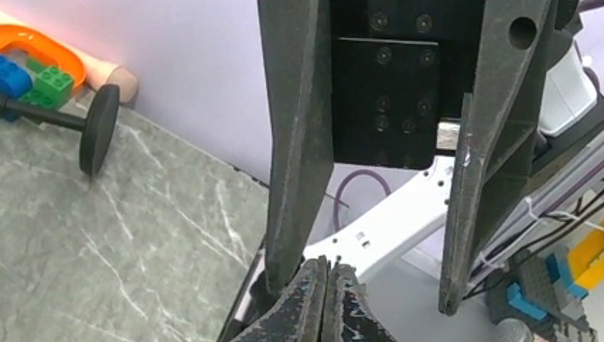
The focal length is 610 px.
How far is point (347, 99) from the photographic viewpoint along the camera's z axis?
0.22 m

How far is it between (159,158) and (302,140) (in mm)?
676

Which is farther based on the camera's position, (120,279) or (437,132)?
(120,279)

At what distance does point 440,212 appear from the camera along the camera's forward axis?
0.56m

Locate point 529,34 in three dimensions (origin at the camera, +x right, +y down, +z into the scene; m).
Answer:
(0.065, -0.039, 0.171)

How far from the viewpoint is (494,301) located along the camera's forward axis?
0.91 meters

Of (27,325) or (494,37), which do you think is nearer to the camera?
(494,37)

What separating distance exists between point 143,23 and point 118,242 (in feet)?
0.96

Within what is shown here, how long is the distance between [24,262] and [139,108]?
317 millimetres

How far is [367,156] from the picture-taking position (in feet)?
0.76

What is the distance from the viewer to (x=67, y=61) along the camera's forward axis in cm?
81.7

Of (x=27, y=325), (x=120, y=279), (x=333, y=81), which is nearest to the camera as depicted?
(x=333, y=81)

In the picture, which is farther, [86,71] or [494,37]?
[86,71]

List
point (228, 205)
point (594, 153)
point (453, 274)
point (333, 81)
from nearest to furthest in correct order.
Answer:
point (453, 274), point (333, 81), point (594, 153), point (228, 205)

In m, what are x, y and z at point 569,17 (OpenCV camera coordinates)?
(0.143, -0.082, 0.318)

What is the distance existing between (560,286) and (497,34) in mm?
871

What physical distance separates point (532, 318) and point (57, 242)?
678mm

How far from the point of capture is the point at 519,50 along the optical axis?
169 millimetres

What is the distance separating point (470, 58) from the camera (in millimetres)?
208

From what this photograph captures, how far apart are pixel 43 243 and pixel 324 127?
55.4 cm

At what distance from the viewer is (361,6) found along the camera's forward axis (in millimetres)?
208

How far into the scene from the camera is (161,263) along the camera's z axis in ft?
2.36

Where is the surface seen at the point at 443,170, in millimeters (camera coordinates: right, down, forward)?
(133, 0, 564)
